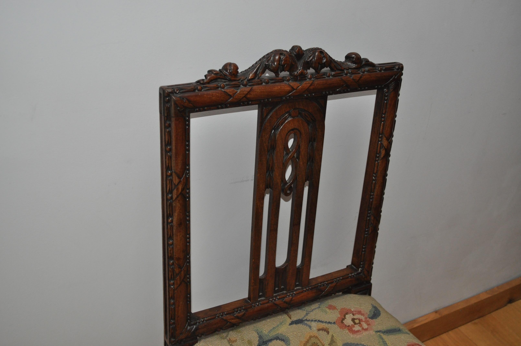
depth reading for the pierced central splat = 1.26 m.
the carved foliage ornament distance from lens = 1.19 m.
3D dist the interlaced loop carving at column 291, row 159 to the pierced central splat at column 273, row 168 = 0.04 m.
depth at pixel column 405, row 277 = 1.76 m.
Distance (pixel column 243, row 196, the carved foliage ornament at column 288, row 64) = 0.28 m.
direct distance pixel column 405, row 277–pixel column 12, row 253 = 0.98 m.
the interlaced loop carving z-depth = 1.28 m.
